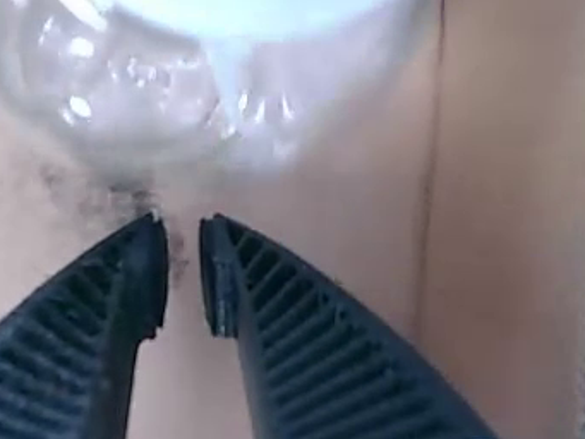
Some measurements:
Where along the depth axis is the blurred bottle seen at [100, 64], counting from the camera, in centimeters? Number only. 13.1
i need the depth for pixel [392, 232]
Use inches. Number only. 5.8
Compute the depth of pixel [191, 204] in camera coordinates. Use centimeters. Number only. 13.9
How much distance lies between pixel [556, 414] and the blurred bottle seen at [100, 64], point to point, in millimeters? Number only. 89
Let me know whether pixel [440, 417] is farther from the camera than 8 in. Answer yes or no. no
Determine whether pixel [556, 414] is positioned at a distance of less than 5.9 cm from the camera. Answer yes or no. no
